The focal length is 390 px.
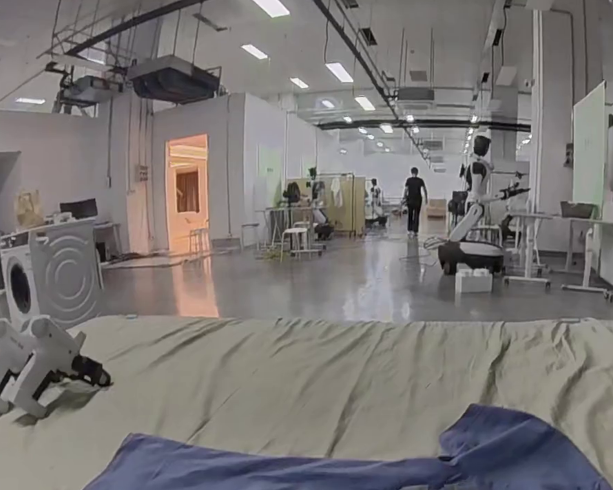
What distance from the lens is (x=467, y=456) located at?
369 millimetres

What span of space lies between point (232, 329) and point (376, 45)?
759.6 cm

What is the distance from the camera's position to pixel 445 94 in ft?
23.243

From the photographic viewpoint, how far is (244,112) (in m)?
7.162

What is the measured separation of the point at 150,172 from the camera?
768.7 cm

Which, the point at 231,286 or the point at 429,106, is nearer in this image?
the point at 231,286

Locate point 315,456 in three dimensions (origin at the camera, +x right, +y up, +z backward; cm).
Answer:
(-0.1, -26.6, -45.5)

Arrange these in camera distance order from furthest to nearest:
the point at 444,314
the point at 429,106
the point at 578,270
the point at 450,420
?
the point at 429,106 → the point at 578,270 → the point at 444,314 → the point at 450,420

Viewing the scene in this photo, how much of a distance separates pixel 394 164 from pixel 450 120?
53.48 inches

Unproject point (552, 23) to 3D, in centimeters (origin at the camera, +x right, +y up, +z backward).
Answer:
(332.0, 366.3, -469.9)

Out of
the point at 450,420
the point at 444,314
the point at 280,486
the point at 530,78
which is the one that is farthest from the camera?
the point at 530,78

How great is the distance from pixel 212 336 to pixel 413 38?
753.7 cm

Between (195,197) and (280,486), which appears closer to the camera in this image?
(280,486)

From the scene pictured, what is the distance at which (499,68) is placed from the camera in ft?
20.518

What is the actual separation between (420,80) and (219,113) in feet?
12.695

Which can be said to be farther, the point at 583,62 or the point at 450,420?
the point at 583,62

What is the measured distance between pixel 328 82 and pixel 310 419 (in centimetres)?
801.3

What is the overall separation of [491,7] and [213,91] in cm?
509.8

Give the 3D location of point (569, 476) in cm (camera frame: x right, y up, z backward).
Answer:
(29.0, -26.2, -31.8)

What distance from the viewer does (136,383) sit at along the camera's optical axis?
2.429 ft

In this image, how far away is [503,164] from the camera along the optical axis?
6.313 m

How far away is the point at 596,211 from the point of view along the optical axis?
9.781 feet

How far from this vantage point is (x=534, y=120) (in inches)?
199.65
